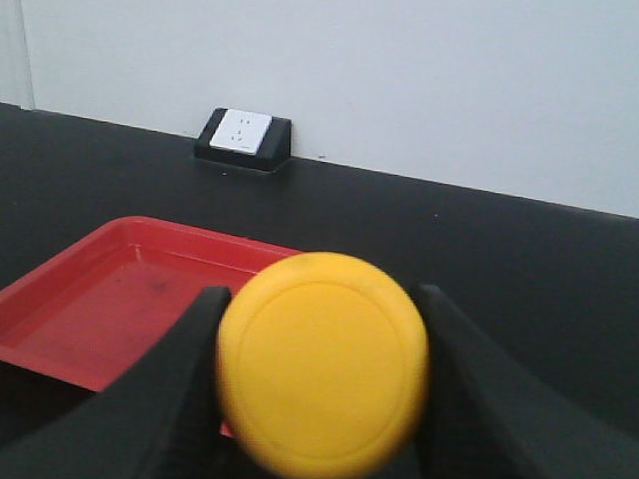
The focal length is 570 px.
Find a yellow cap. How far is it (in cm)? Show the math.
Pixel: (323, 340)
Opposite edges: (218, 367), (427, 367)
Apparent size = 427 - 218 = 209 px
True size ≈ 3.5 cm
Depth = focal length × true size / apparent size = 570 × 3.5 / 209 = 9.5 cm
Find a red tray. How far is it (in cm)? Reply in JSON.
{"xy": [83, 315], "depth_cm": 57.8}
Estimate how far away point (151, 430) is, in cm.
7.1
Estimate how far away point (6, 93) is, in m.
1.207
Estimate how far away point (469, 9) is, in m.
0.841
